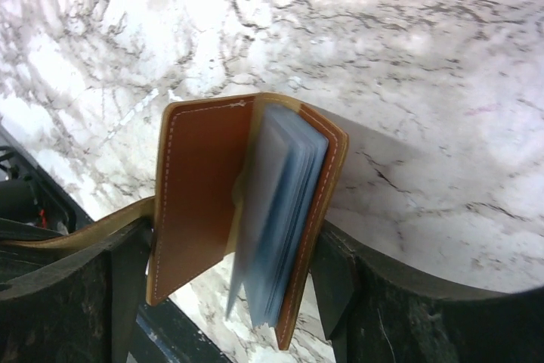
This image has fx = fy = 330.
**if the hand moves 5 cm straight ahead, does it still fall short of the card holder at pixel <209, 130>**
No.

